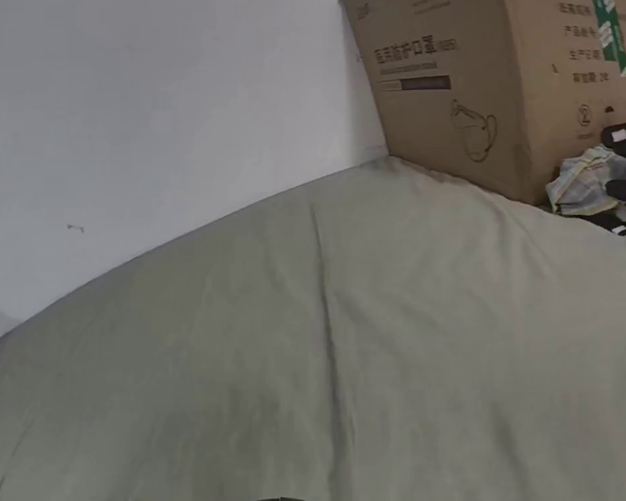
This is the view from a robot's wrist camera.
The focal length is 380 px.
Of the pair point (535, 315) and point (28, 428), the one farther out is point (28, 428).
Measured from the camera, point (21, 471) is 33.8 cm away.
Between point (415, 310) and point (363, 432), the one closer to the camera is point (363, 432).
